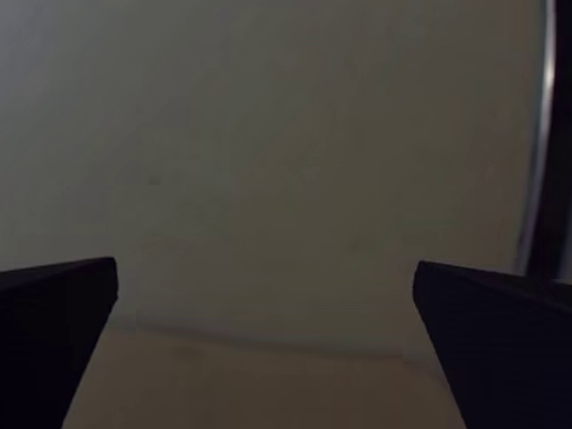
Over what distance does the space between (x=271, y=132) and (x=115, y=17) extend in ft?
0.812

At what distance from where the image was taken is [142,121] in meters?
0.554

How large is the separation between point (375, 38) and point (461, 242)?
0.933 ft

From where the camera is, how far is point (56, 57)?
1.764 feet

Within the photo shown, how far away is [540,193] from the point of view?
1.932 ft

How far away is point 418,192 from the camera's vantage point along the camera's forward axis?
0.584 m

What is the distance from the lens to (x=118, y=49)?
542 mm

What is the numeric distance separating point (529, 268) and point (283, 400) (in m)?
0.381

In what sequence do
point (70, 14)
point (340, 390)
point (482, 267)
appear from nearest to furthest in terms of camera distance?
1. point (340, 390)
2. point (70, 14)
3. point (482, 267)

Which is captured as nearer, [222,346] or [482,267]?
[222,346]

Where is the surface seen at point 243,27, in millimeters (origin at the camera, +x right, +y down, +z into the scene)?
(-51, -227, 548)

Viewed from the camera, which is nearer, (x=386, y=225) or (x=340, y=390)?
(x=340, y=390)

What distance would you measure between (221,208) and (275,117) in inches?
5.03

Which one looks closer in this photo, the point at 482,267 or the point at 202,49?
the point at 202,49

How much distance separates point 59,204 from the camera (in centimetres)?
56.0

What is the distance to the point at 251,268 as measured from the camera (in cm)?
58.1

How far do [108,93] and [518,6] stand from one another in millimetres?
566

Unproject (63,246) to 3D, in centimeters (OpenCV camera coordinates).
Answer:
(-28.3, 4.7, 56.5)

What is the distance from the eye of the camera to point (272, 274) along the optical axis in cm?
58.3

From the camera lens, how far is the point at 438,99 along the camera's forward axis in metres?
0.572

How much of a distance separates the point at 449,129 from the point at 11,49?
586 millimetres

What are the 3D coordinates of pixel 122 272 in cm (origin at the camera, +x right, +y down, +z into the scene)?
(-20.3, 7.7, 57.3)

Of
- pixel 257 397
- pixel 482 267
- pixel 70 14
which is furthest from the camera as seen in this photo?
pixel 482 267
